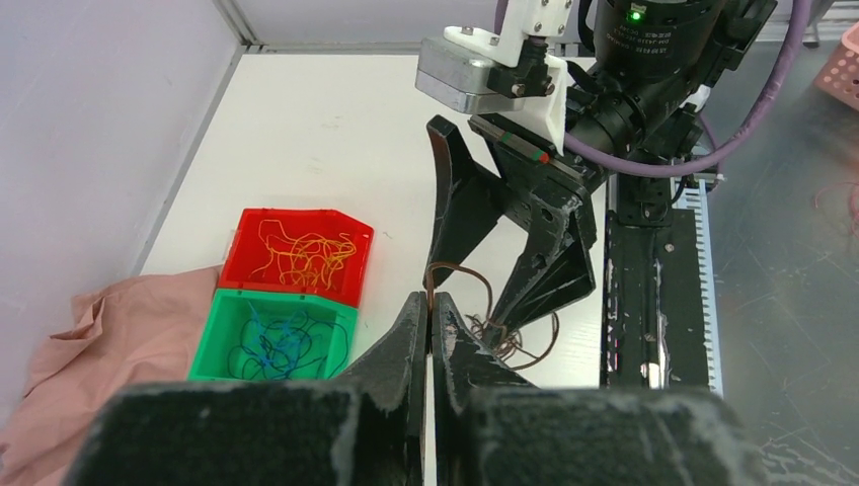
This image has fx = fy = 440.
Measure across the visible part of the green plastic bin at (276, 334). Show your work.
Real span ≈ 18.6 cm
Edges: (203, 335), (353, 335)
Span in the image = 353 - 203 = 150 px
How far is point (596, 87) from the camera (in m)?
0.25
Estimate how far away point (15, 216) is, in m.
0.55
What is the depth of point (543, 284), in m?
0.26
